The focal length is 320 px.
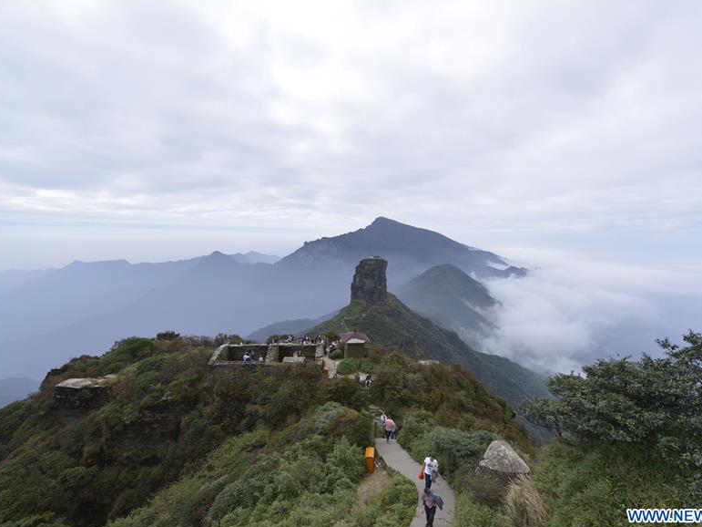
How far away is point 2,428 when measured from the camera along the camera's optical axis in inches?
867

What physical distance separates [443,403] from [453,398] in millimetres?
1676

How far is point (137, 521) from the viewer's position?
13936 millimetres

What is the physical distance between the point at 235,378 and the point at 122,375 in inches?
369

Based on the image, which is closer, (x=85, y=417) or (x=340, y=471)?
(x=340, y=471)

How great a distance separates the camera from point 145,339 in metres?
29.9

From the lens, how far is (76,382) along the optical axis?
2240cm

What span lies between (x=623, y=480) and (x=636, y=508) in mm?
650

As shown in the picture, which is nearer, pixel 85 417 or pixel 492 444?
pixel 492 444

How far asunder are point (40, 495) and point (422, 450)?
1837 centimetres

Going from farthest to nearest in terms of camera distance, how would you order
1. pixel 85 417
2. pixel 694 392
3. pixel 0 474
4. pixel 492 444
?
pixel 85 417
pixel 0 474
pixel 492 444
pixel 694 392

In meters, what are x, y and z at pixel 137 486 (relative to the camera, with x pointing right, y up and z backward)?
(-11.57, -12.19, -17.55)

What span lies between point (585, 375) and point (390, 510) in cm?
759

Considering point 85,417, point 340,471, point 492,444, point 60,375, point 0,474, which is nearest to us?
point 492,444

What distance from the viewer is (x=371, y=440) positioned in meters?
13.7

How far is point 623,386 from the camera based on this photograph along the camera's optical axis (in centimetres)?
859

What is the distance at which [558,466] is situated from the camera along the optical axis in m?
8.53

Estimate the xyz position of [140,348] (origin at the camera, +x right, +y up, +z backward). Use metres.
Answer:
(-18.52, -7.72, -28.76)

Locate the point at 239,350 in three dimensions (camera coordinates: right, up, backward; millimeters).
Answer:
(-8942, -7163, -25890)

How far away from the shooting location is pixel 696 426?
22.1ft

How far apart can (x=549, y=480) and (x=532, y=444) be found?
10.3 meters

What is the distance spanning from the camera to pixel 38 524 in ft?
48.4

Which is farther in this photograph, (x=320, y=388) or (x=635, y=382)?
(x=320, y=388)
